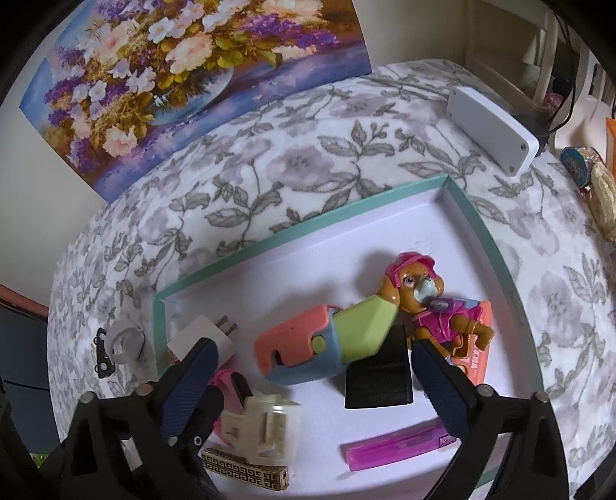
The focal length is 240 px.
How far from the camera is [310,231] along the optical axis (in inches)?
7.07

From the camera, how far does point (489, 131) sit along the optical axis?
159 mm

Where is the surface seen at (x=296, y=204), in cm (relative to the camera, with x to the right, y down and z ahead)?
(-1.5, -6.3, 21.7)

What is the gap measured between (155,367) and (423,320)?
26.6cm

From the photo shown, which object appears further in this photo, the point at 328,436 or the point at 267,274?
the point at 267,274

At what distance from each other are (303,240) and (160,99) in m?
0.340

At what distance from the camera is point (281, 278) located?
19.4cm

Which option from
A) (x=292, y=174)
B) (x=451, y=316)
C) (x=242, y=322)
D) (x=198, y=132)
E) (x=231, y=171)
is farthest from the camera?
(x=198, y=132)

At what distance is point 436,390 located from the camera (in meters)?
0.078

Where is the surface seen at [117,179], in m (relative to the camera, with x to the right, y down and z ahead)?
(-0.396, -0.185, 0.333)

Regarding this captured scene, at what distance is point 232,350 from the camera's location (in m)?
0.175

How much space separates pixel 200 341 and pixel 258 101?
0.356m

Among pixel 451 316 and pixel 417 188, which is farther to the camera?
pixel 417 188

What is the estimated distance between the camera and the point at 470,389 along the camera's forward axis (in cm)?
6.3

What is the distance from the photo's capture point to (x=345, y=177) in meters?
0.213

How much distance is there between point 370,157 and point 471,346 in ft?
0.629

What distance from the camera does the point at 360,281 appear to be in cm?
17.6

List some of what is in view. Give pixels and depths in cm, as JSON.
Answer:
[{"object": "pastel block", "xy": [327, 339], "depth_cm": 12.9}]
